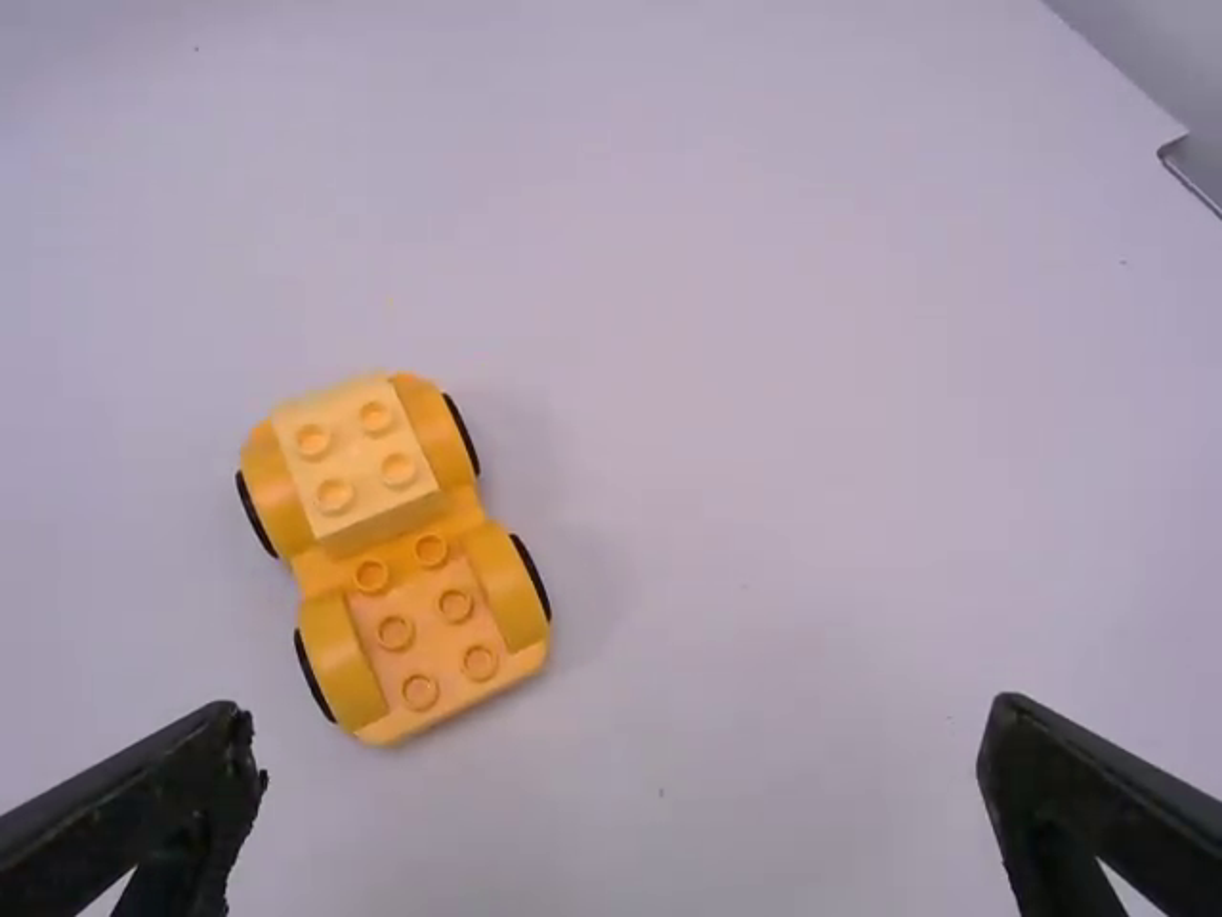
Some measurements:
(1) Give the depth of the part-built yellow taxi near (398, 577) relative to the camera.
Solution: ~19.2 cm
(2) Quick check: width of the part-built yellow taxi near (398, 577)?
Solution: ~5.1 cm
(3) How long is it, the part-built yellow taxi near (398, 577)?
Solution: ~8.8 cm
